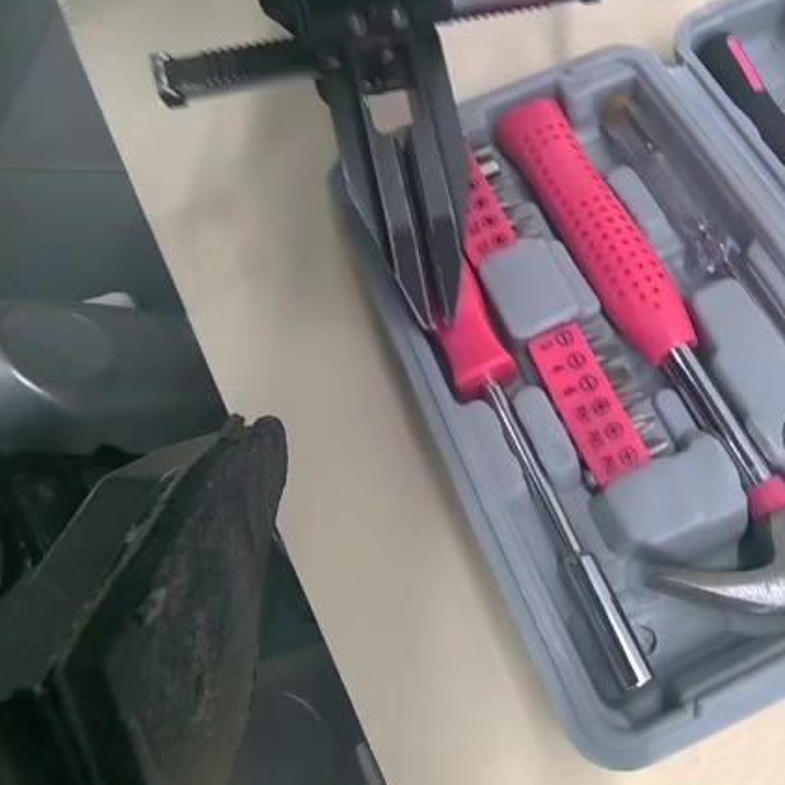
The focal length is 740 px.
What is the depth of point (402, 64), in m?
0.192
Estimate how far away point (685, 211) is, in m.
0.231
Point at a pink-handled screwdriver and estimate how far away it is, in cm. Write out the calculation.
Pixel: (482, 363)
Edge pixels: (456, 315), (638, 688)
Size in the image = sqrt((638 - 456)**2 + (688 - 315)**2) = 415 px
Actual size ~ 10.9 cm
Depth = focal length * actual size / size in the image = 740 * 10.9 / 415 = 19.4 cm
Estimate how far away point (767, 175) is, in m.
0.226
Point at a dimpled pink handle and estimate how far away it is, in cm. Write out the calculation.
Pixel: (611, 250)
Edge pixels: (569, 248), (626, 212)
Size in the image = sqrt((626 - 569)**2 + (248 - 212)**2) = 67 px
Actual size ~ 2.0 cm
Depth = focal length * actual size / size in the image = 740 * 2.0 / 67 = 22.1 cm
